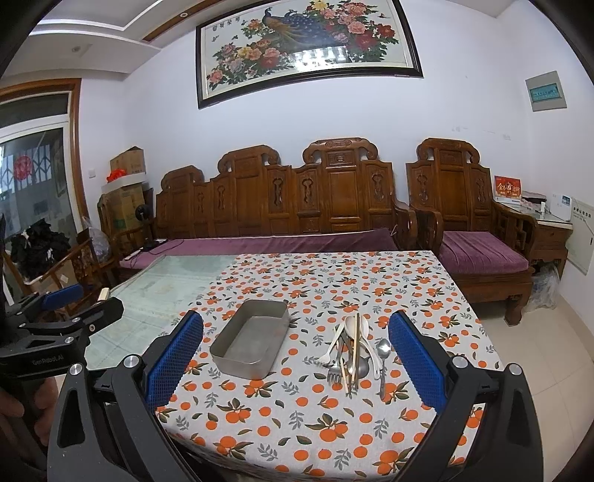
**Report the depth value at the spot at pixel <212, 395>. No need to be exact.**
Its depth is about 36 cm.

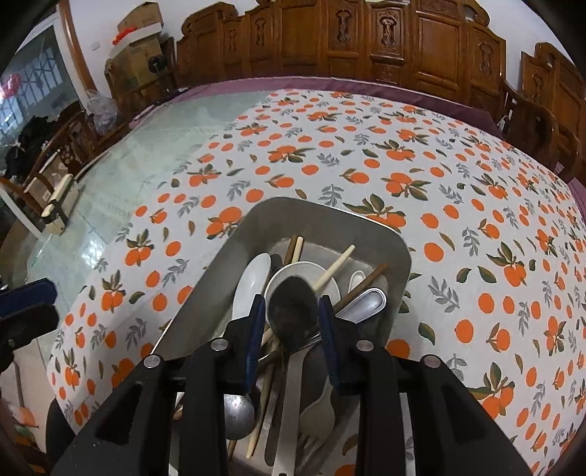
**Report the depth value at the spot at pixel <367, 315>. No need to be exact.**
Its depth is about 15 cm.

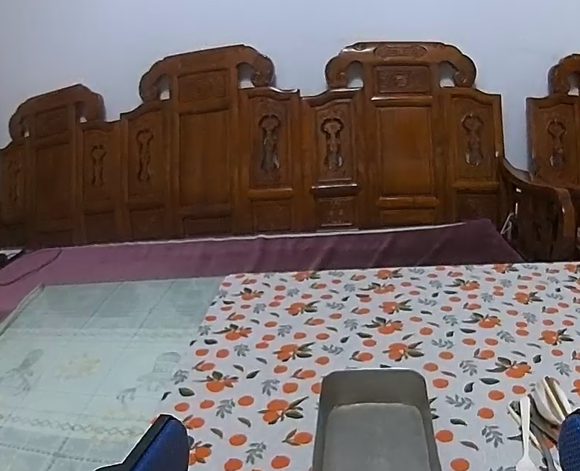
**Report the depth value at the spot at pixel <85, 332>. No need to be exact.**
Its depth is about 81 cm.

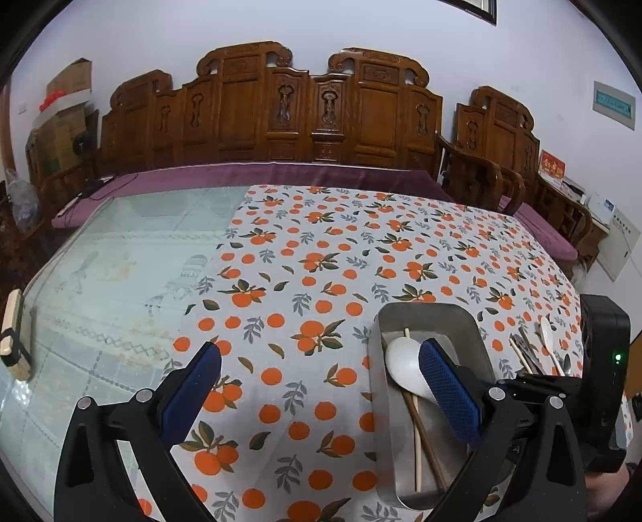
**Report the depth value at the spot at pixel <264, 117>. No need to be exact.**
Its depth is about 104 cm.

